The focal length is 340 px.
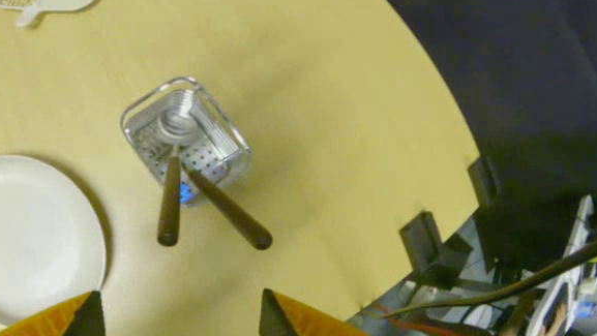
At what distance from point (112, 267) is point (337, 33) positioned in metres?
0.432

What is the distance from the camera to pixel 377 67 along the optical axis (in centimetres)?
44.7

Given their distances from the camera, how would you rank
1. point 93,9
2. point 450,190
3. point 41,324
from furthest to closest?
point 450,190 > point 93,9 > point 41,324

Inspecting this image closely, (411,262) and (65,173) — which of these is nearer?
(65,173)

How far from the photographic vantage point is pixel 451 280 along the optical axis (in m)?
0.919

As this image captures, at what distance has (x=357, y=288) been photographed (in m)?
0.387

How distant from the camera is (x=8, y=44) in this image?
10.53 inches

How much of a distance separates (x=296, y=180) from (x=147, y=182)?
6.27 inches

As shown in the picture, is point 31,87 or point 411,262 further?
point 411,262

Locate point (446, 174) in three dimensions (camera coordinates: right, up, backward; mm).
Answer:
(220, -9, -465)

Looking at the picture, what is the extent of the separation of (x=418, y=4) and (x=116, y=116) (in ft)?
1.611

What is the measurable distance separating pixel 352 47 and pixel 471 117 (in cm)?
23.1

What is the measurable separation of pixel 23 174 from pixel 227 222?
8.67 inches

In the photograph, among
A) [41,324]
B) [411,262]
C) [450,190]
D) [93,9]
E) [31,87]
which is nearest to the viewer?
[41,324]

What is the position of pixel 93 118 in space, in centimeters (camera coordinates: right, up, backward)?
(-20.8, 6.2, -30.2)

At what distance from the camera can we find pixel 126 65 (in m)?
0.323

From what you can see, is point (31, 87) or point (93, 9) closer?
point (31, 87)

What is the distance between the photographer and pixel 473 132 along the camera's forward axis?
502 millimetres

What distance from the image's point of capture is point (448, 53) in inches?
18.69

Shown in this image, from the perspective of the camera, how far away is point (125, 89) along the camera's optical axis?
12.57 inches

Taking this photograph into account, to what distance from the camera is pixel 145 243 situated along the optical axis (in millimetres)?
304

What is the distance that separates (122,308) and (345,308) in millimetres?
255

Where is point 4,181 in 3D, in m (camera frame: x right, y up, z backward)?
(-0.288, -0.014, -0.245)
